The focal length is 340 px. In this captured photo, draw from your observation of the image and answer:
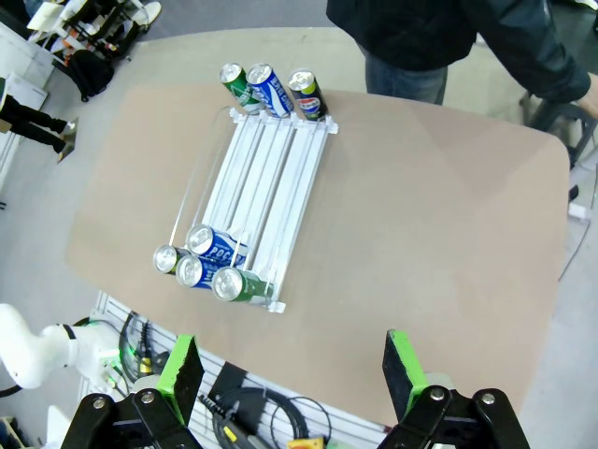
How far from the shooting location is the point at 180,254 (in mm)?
577

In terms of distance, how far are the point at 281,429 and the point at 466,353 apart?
456 mm

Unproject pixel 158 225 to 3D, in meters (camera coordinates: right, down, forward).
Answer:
(-0.329, -0.014, 0.746)

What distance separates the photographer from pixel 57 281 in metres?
2.116

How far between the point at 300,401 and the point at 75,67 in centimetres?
293.7

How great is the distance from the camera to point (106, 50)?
239.1 centimetres

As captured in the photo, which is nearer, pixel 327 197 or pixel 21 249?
pixel 327 197

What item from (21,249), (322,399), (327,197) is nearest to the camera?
(322,399)

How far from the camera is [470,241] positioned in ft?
1.746

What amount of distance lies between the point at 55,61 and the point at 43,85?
2.582 ft

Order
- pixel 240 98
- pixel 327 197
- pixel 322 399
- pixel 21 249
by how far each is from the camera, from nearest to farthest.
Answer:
pixel 322 399 < pixel 327 197 < pixel 240 98 < pixel 21 249

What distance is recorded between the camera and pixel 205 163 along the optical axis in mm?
740

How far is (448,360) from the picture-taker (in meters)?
0.502

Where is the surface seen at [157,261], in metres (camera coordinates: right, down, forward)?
(-0.254, 0.052, 0.570)

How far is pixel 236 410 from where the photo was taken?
0.728 metres

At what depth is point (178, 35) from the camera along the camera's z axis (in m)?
2.281

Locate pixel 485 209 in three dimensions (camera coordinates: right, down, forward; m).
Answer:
(0.325, -0.040, 0.535)

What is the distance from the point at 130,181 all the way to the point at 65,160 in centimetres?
228.3

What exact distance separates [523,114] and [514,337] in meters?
1.397

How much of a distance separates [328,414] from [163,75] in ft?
7.951

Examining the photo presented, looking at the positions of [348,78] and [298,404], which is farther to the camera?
[348,78]

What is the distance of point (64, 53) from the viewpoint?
229.3 centimetres

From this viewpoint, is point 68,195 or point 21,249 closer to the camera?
point 68,195
